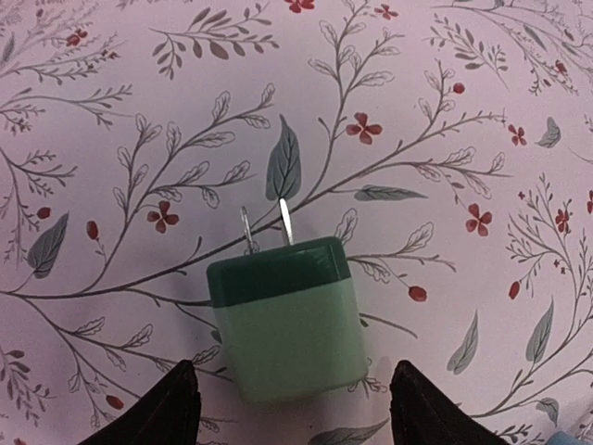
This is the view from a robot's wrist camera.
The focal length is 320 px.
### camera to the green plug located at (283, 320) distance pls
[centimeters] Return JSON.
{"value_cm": 8.3}

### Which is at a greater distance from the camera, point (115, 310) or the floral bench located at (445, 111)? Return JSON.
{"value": "floral bench located at (445, 111)"}

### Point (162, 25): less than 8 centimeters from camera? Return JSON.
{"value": false}

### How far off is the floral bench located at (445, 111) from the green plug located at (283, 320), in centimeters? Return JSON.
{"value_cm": 11.3}

